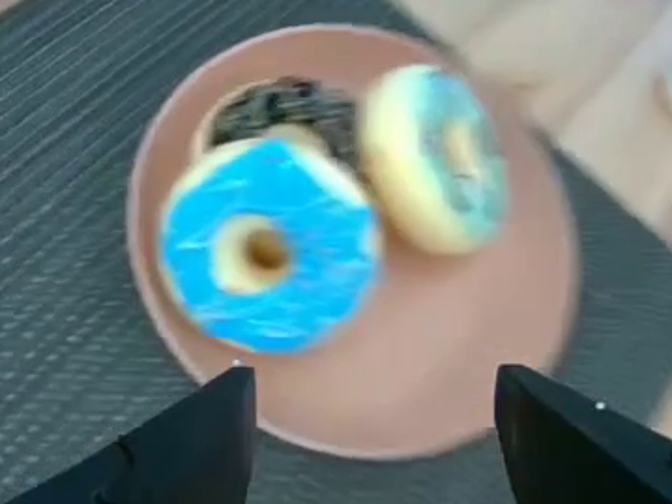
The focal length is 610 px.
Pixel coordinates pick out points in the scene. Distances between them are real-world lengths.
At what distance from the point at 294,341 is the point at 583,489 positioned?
0.505 ft

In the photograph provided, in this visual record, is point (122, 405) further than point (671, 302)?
No

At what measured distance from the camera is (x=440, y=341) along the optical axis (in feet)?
0.885

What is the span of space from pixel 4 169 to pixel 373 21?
0.640 ft

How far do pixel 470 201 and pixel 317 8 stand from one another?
141mm

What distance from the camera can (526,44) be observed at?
0.350m

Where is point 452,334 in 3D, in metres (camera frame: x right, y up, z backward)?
(0.052, -0.037, -0.272)

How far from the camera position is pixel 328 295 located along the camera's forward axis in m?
0.218

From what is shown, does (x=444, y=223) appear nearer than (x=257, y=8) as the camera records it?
Yes

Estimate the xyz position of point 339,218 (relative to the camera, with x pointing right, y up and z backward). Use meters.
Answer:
(0.001, 0.011, -0.213)

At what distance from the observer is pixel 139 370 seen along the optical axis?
240 mm

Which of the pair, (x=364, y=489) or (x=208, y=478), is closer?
(x=208, y=478)

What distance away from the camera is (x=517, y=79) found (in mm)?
339

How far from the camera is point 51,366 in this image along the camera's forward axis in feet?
0.764

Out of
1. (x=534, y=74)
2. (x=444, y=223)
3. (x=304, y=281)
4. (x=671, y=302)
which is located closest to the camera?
(x=304, y=281)

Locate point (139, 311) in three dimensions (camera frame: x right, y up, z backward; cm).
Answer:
(-8.1, -2.5, -24.8)

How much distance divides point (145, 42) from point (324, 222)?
0.479ft

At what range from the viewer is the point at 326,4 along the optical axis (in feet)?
1.061

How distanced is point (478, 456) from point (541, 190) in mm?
127

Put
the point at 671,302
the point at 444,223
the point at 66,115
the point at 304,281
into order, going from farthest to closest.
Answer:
1. the point at 671,302
2. the point at 66,115
3. the point at 444,223
4. the point at 304,281

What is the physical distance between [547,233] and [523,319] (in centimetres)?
4.3

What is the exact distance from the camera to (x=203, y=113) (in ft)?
0.847

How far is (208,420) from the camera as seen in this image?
80 mm
